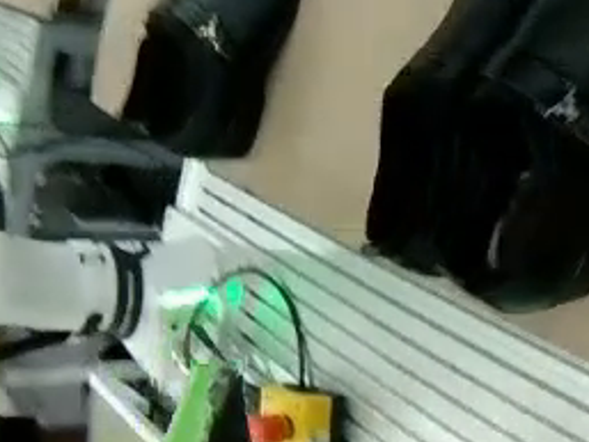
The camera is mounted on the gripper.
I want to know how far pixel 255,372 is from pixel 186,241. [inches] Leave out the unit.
8.3

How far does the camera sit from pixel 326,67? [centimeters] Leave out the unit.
72.2

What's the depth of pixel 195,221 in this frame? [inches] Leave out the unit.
46.7

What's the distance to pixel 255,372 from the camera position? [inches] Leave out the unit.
41.3

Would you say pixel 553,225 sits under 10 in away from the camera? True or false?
False

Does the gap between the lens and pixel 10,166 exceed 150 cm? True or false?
True

